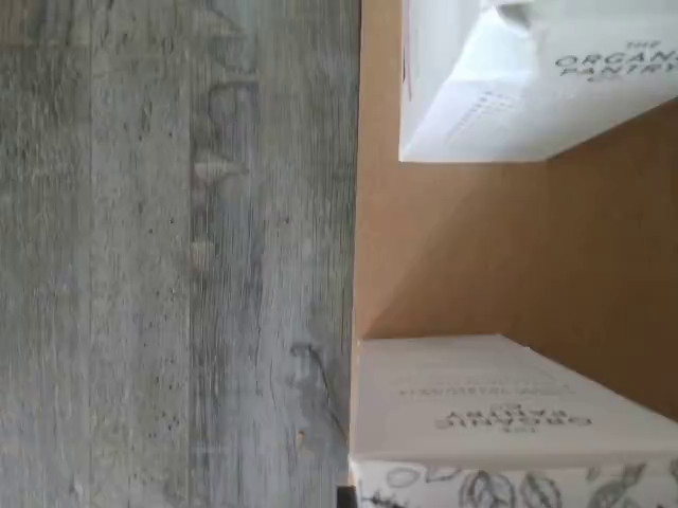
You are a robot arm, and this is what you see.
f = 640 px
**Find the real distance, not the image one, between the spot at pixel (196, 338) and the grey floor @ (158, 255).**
around 51 mm

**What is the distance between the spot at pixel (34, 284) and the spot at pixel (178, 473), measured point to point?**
around 134 mm

